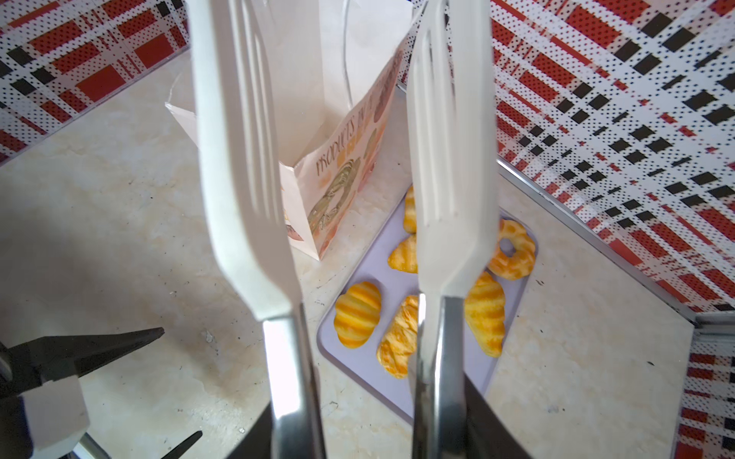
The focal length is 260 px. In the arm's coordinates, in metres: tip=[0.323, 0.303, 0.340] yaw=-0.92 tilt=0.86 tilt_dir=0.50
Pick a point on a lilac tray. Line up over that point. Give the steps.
Lilac tray: at (396, 284)
Spot straight below the gripper: (334, 342)
Gap right in the picture ≈ 0.100 m
Gap up in the picture ≈ 0.083 m
Picture right, in the arm's axes = (cos(yaw), sin(yaw)) = (cos(-0.92), sin(-0.92)) = (0.606, -0.796)
Picture up, in the arm's axes = (-sin(yaw), cos(yaw)) = (0.796, 0.606)
Move = gap right · picture right + gap up · picture up = 0.100 · (0.606, -0.796) + 0.083 · (0.796, 0.606) = (0.127, -0.029) m
Target = tip + move = (0.323, 0.303) + (0.127, -0.029) = (0.450, 0.274) m
Length of the move = √(0.127² + (-0.029)²) = 0.130 m
Already lined up (within 0.02 m)? 0.130 ≥ 0.02, so no
